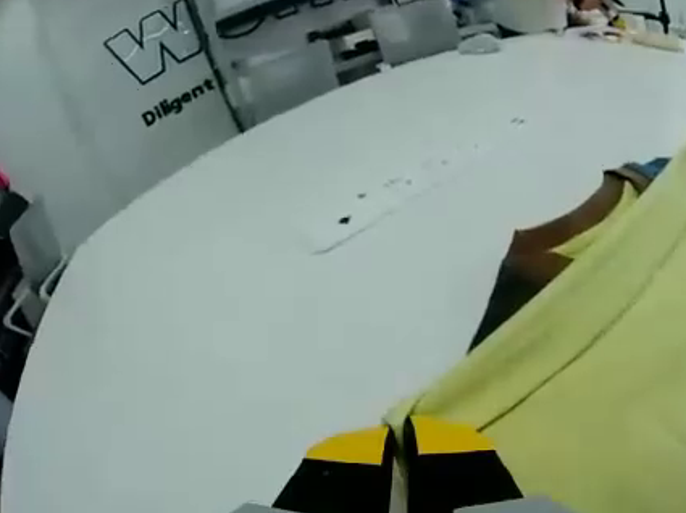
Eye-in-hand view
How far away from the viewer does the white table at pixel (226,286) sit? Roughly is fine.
Approx. 26 cm
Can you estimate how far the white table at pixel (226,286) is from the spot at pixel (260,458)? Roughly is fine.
Approx. 15 cm
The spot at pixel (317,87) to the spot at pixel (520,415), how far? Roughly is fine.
Approx. 173 cm
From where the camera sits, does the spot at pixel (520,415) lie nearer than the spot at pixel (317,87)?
Yes
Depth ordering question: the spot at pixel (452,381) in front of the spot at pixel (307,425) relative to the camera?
Yes
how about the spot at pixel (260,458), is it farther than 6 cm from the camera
Yes
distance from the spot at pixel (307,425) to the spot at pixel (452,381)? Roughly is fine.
Approx. 7 cm
